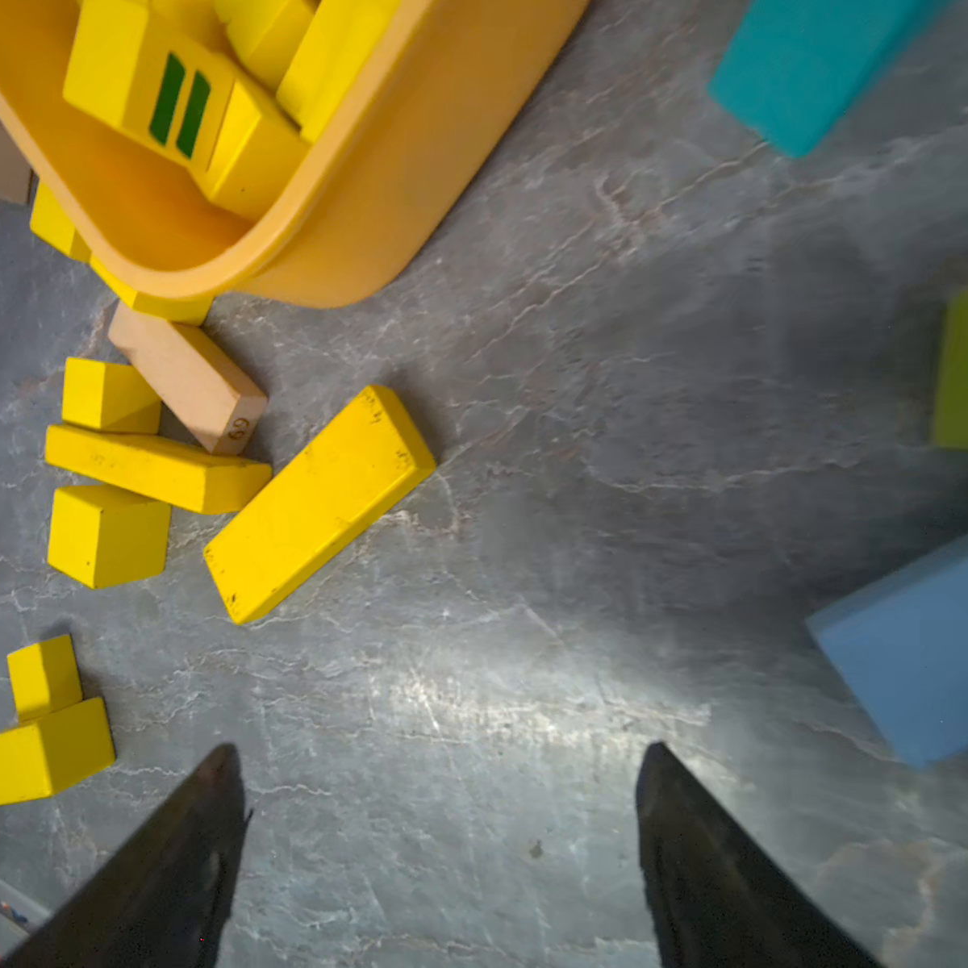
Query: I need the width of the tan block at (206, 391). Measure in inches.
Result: 1.1
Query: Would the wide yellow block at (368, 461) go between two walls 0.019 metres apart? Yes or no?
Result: No.
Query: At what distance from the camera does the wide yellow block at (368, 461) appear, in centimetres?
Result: 16.4
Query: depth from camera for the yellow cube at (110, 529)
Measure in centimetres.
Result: 20.5
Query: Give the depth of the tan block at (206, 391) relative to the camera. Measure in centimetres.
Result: 19.5
